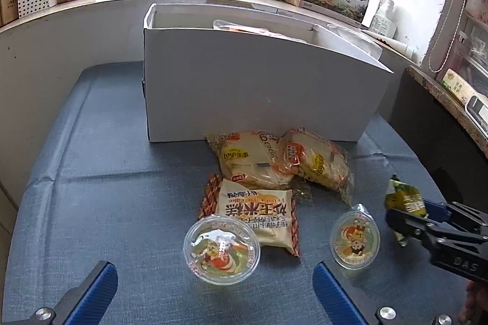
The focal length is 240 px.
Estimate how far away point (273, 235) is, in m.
0.170
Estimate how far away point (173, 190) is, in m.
0.205
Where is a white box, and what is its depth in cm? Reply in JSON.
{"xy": [207, 79], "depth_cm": 19.3}
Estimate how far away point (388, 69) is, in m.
0.210
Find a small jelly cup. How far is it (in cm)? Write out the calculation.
Pixel: (220, 246)
Opposite edges: (184, 241), (259, 260)
Span in the image = √((259 − 184)² + (260 − 241)²) = 77 px
True span ≈ 4.8 cm
Depth = focal length × true span / span in the image = 240 × 4.8 / 77 = 15.0 cm
